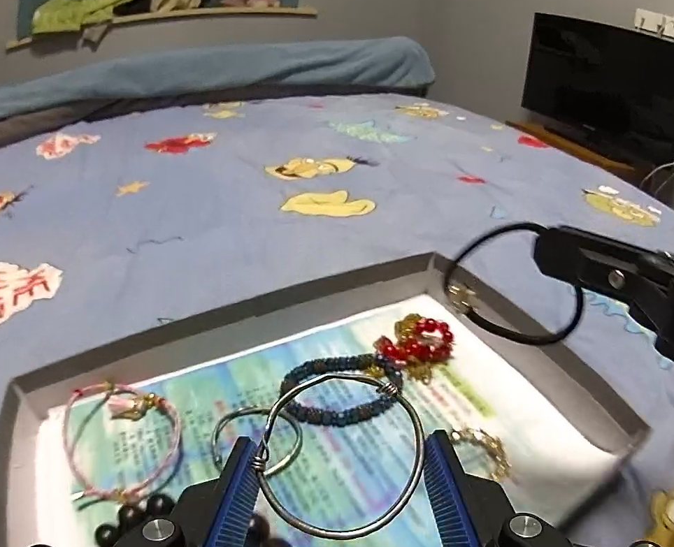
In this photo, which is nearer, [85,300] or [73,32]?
[85,300]

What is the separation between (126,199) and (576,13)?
182.6 centimetres

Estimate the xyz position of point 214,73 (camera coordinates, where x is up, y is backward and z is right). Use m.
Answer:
(0.543, -1.029, -0.319)

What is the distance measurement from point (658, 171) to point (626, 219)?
0.926 metres

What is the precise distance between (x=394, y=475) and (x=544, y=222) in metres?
0.380

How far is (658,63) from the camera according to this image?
994 millimetres

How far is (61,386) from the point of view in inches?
8.13

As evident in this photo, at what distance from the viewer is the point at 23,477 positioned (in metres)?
0.160

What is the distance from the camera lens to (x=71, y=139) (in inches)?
29.99

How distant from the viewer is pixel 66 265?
0.350 m

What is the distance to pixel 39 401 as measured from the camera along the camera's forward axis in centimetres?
20.0

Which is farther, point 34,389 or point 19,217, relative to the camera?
point 19,217

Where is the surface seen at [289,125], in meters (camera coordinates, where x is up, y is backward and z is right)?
(0.291, -0.803, -0.092)

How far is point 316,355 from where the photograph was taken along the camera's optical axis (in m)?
0.255

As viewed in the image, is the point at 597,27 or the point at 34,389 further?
the point at 597,27

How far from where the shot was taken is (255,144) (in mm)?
677

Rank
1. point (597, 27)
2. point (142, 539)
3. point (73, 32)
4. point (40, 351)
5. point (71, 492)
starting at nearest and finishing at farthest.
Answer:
point (142, 539) < point (71, 492) < point (40, 351) < point (597, 27) < point (73, 32)

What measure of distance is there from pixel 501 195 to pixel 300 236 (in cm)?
28.4

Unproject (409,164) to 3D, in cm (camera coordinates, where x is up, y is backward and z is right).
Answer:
(16.0, -60.7, 10.3)

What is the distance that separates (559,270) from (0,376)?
334 millimetres

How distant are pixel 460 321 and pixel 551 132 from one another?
1528 millimetres

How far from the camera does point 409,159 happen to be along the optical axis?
628mm

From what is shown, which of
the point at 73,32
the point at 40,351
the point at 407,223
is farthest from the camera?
the point at 73,32
